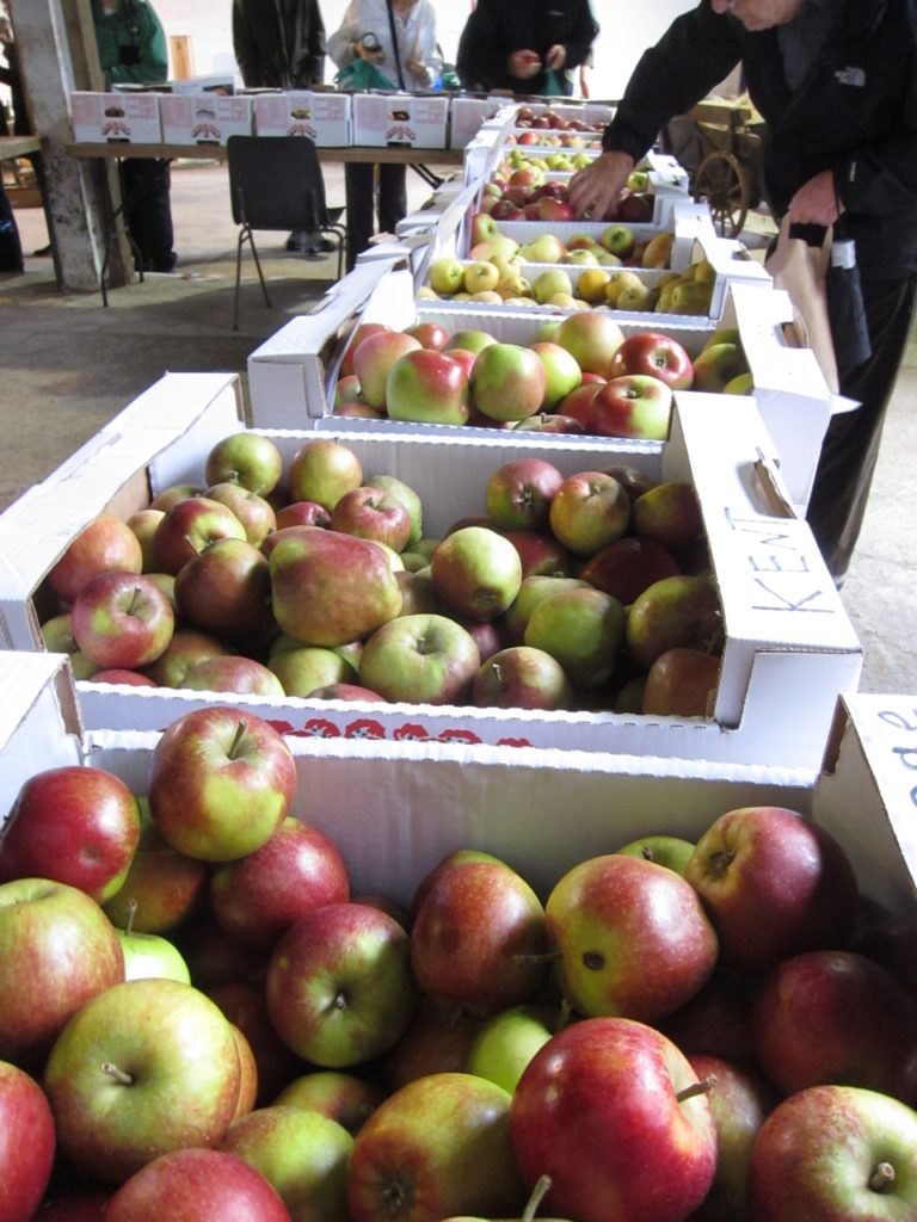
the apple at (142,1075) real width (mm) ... 81
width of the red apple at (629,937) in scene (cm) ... 7.2
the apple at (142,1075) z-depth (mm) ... 544
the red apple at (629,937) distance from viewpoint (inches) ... 22.6
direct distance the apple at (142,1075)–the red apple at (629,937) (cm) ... 19.8
